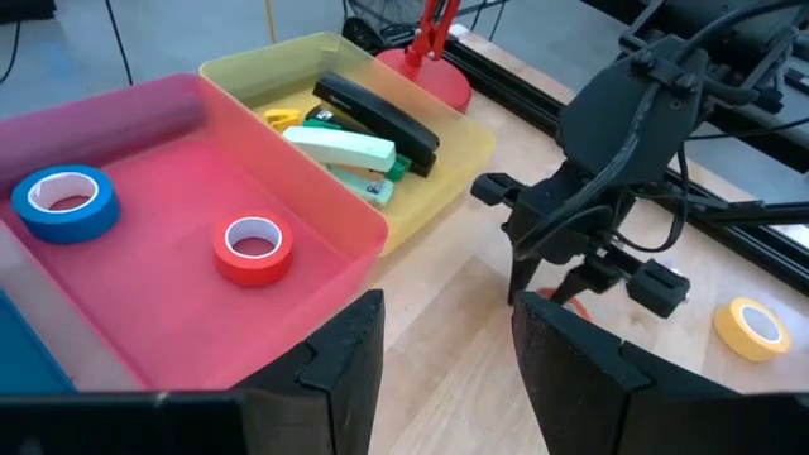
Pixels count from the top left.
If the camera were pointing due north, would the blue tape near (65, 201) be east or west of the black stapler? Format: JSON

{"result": "west"}

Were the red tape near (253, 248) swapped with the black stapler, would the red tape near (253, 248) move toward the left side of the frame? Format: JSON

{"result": "no"}

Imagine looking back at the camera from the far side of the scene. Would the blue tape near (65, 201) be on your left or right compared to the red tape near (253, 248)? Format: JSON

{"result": "right"}

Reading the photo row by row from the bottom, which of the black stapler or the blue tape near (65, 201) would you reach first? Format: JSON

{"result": "the blue tape"}

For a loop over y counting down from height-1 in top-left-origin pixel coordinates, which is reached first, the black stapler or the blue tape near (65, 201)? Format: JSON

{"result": "the blue tape"}

